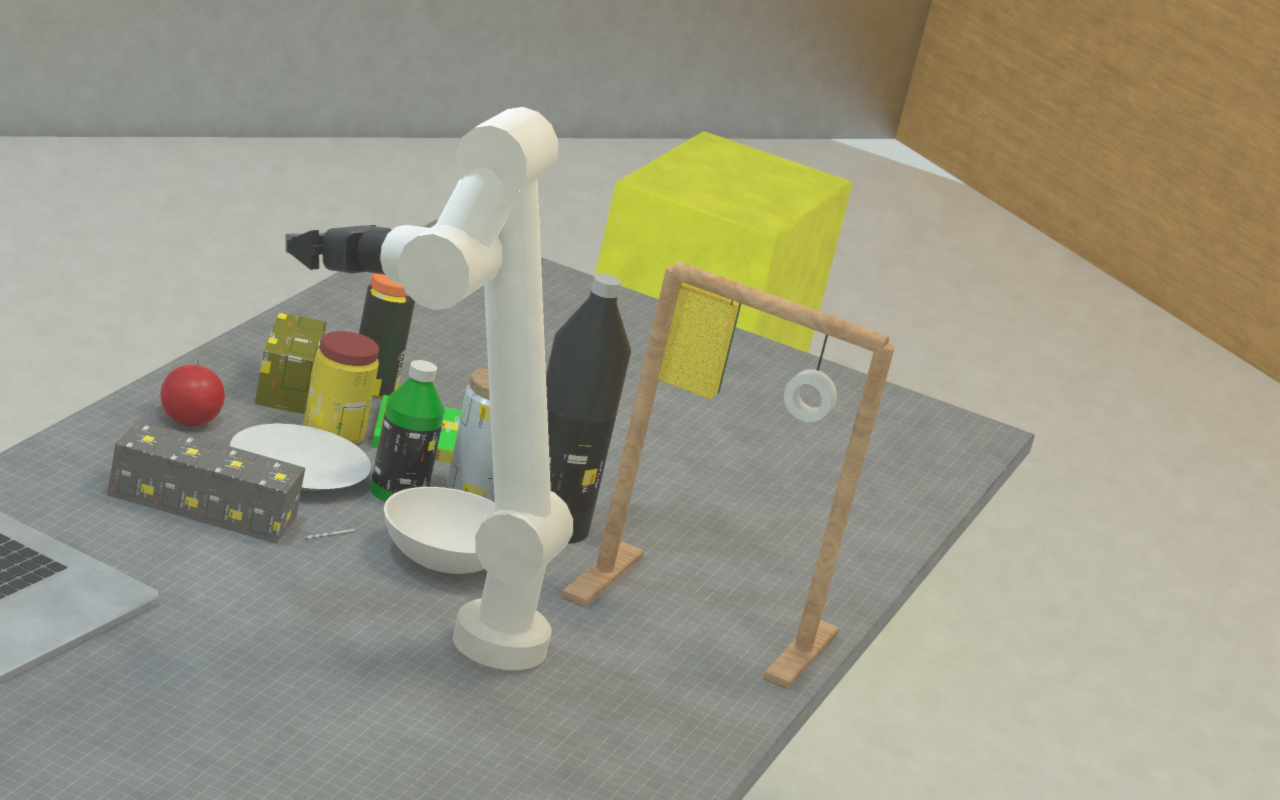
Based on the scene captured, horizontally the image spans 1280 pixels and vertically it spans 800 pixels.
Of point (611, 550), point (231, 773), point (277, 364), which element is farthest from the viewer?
point (277, 364)

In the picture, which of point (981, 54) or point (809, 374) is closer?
point (809, 374)

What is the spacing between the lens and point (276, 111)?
22.100 ft

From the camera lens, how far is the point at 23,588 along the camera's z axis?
111.02 inches

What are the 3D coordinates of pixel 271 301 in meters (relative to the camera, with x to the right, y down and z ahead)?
(-0.769, -0.205, 5.846)

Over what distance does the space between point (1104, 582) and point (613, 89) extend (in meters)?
2.337

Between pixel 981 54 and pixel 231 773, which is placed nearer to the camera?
pixel 231 773

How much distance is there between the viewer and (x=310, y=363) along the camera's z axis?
333.6 centimetres

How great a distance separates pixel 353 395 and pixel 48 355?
2.250 meters

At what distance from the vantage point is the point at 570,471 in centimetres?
315.8

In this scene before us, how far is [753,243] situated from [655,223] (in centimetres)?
17.6

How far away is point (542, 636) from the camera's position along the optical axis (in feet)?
9.558

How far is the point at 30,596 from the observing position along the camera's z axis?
2.809m

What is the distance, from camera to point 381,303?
11.138 ft

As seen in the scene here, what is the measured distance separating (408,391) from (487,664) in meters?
0.399

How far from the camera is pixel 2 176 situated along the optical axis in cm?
615.8

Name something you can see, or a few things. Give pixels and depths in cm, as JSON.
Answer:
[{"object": "plate", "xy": [308, 452], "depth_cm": 326.1}, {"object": "box", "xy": [289, 362], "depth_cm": 333.6}]

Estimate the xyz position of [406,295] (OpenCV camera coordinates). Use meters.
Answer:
(-0.283, -0.127, 3.399)
